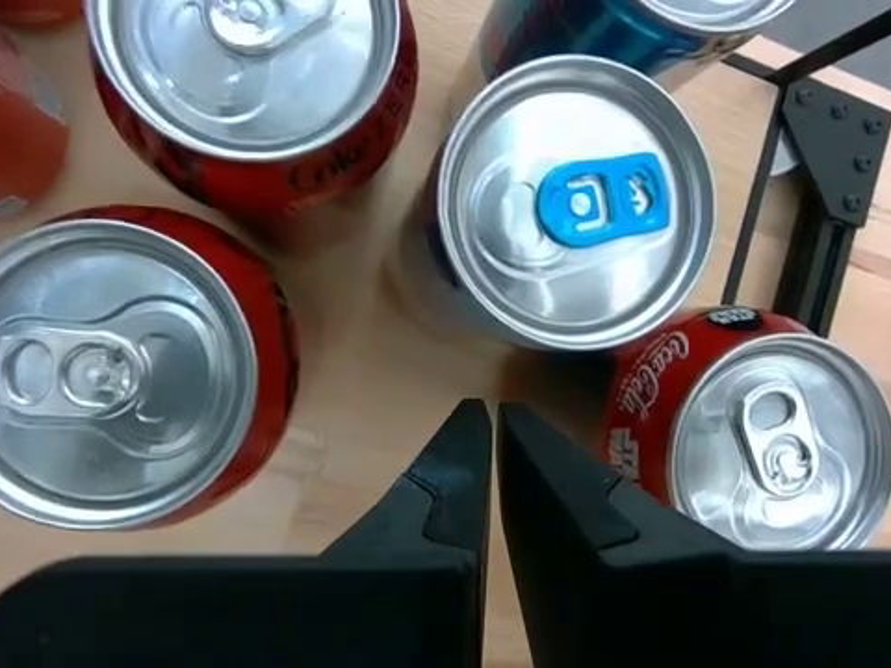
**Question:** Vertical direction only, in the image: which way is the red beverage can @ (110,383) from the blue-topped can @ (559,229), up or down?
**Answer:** down

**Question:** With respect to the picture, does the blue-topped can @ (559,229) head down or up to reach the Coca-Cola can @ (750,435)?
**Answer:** down

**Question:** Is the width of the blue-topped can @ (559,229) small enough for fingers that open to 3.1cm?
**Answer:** no

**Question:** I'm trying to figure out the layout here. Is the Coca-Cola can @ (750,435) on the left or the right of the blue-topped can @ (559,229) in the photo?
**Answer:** right

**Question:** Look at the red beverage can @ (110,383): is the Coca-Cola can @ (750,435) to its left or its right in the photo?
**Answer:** right

